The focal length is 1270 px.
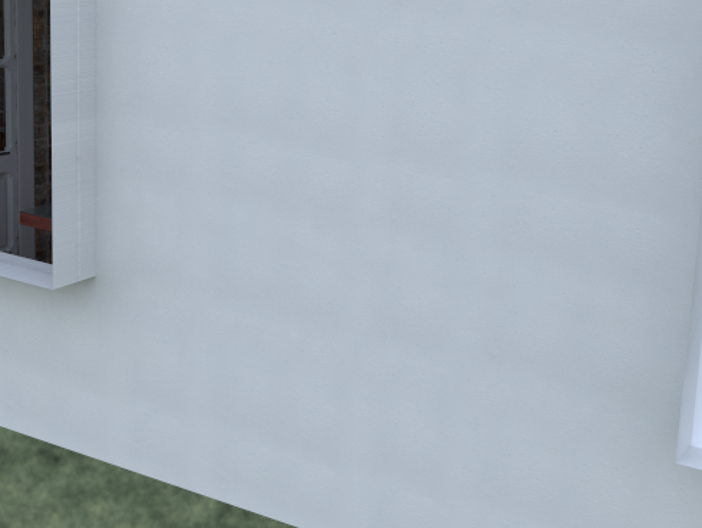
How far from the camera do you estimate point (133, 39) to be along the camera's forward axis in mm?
4261

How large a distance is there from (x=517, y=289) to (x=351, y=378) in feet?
2.25

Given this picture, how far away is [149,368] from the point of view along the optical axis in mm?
4549

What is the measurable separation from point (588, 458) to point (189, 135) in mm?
1657

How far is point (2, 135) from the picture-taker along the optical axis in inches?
395

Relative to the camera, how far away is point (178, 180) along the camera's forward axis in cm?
429

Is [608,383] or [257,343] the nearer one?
[608,383]

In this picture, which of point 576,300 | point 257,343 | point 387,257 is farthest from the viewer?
point 257,343

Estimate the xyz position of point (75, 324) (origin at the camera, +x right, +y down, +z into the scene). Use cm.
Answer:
(-99, 22, 470)

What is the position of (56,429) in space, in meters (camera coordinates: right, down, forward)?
(-1.09, 0.61, 4.88)

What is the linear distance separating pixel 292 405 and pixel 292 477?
0.82 feet

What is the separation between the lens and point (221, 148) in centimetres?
416

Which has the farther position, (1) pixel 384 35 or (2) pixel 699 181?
(1) pixel 384 35

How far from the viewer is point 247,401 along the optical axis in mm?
4338

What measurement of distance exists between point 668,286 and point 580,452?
0.58 metres

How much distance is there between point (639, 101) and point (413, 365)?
3.66ft

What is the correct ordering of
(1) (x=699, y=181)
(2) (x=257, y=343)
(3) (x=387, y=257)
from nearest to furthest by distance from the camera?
(1) (x=699, y=181) → (3) (x=387, y=257) → (2) (x=257, y=343)

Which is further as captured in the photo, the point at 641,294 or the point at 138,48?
the point at 138,48

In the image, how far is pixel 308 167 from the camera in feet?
13.1

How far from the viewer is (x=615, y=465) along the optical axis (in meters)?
3.64

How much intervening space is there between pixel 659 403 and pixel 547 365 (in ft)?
1.13

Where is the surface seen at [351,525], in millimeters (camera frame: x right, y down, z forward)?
(6, 845, 4213)

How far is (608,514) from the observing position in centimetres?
369
